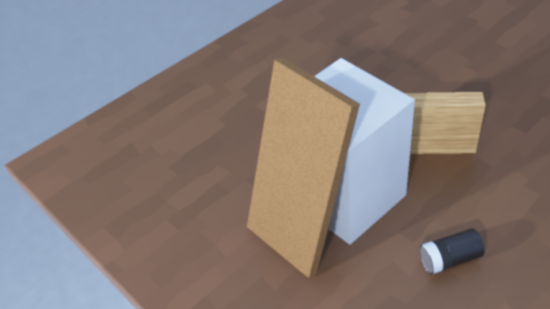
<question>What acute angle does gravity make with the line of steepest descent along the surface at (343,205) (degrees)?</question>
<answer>0°</answer>
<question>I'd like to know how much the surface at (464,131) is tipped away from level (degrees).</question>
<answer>90°</answer>
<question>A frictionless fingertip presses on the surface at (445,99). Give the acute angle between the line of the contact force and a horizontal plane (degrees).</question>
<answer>90°</answer>
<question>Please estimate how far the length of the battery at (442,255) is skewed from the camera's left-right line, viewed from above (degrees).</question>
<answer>17°</answer>
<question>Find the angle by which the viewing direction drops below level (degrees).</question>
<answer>46°</answer>
